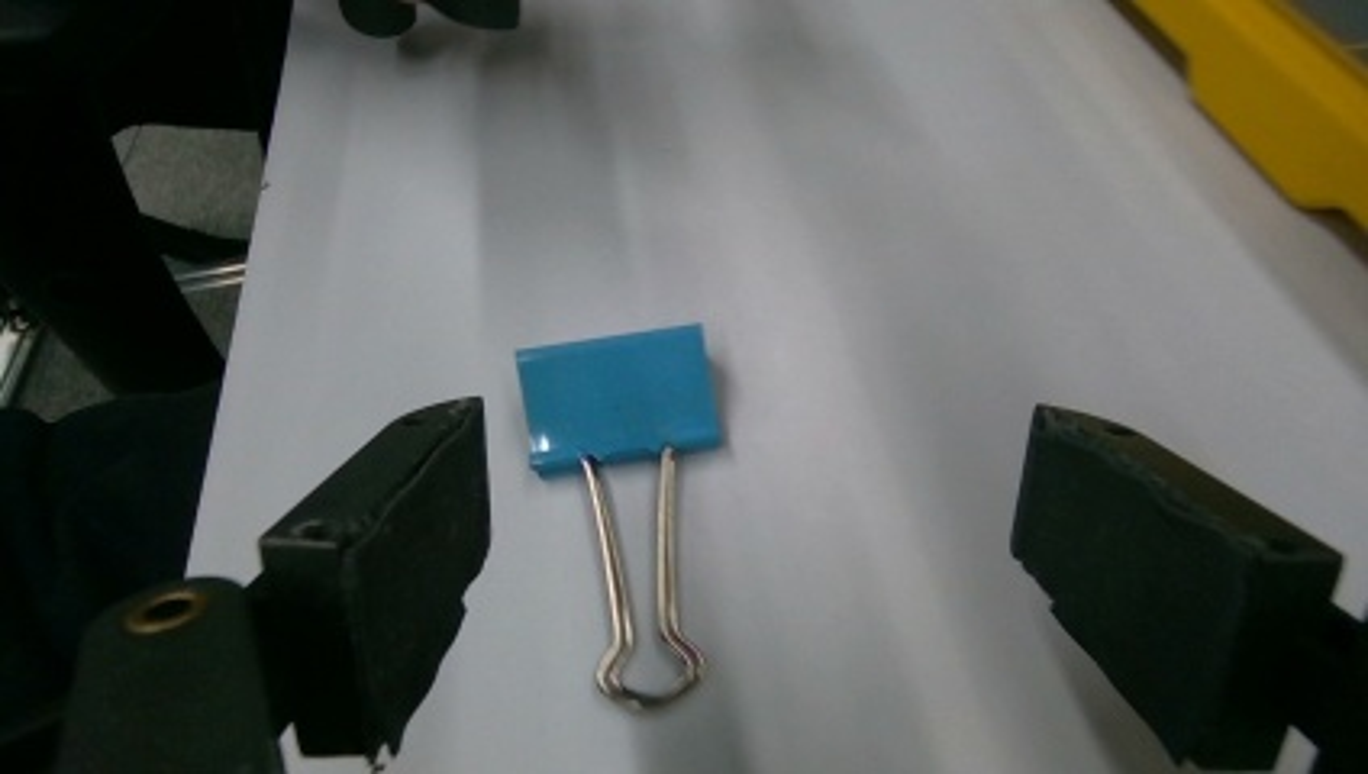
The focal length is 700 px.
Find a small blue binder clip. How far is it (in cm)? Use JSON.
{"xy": [621, 404], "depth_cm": 15.1}
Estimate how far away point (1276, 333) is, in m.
0.16
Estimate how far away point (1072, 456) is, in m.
0.09
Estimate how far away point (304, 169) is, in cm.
22.6
